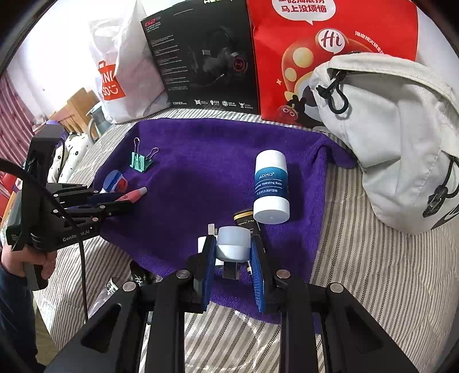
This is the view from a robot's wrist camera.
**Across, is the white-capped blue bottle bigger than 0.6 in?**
yes

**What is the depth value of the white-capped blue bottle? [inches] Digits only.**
6.1

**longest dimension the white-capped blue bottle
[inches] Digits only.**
3.2

